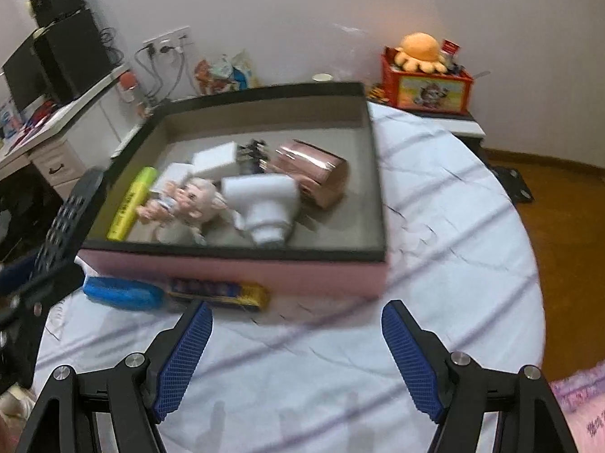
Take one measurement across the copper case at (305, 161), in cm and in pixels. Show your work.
True span ≈ 6.7 cm
Edges: (285, 143), (343, 194)
Apparent span = √((343 − 285)² + (194 − 143)²) = 77 px
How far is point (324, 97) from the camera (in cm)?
30.1
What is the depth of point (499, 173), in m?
1.171
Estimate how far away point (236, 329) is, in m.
0.193
